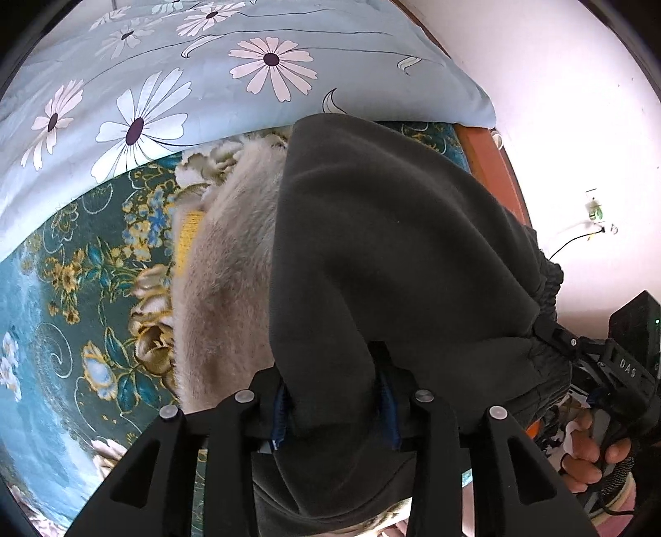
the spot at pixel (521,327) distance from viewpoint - 13.4 centimeters.
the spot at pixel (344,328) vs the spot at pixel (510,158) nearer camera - The spot at pixel (344,328).
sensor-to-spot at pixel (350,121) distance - 12.8 centimeters.
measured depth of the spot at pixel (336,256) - 10.5 centimeters.
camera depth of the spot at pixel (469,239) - 12.0 centimeters.
